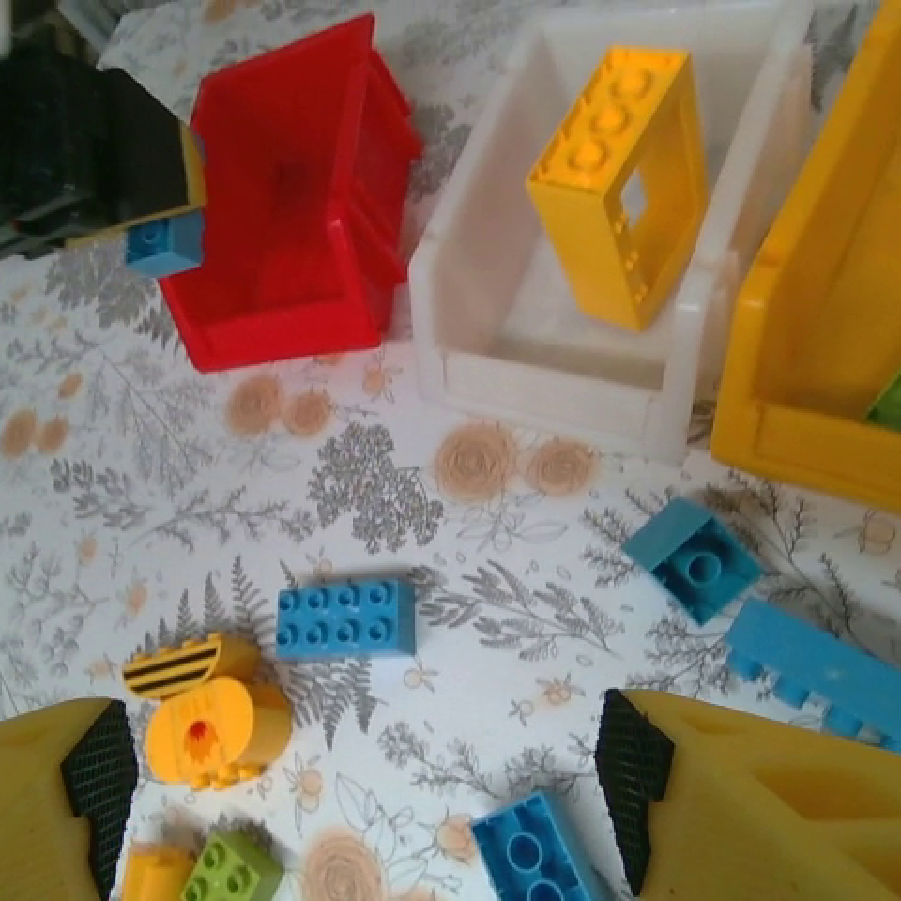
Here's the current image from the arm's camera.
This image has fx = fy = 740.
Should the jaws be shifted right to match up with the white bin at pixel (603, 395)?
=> yep
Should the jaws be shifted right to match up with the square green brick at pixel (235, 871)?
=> nope
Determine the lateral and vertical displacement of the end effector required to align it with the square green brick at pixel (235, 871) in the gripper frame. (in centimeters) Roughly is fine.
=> The gripper should go 5 cm to the left and 22 cm down.
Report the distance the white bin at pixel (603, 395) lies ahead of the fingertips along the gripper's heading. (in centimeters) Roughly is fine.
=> Still 20 cm.
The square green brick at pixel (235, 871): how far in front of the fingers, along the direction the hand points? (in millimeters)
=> Still 134 mm.
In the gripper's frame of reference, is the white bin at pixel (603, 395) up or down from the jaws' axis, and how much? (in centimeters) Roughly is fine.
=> The gripper's vertical error to the white bin at pixel (603, 395), expressed in its own frame, is 3 cm down.
